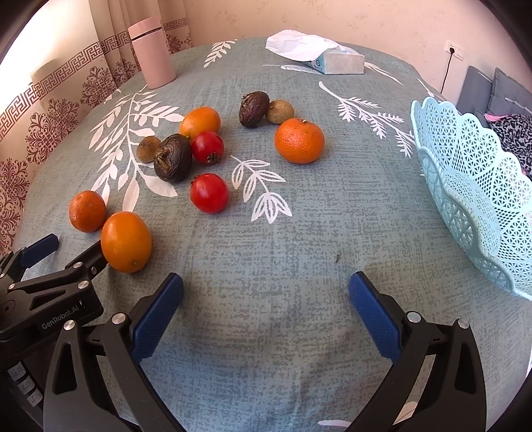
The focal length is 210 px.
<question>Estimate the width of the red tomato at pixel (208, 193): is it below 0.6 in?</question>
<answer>nope</answer>
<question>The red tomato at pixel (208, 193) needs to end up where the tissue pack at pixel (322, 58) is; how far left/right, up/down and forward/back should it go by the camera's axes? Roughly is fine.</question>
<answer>right by 5 in, up by 9 in and forward by 4 in</answer>
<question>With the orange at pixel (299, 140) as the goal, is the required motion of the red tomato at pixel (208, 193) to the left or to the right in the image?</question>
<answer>right</answer>
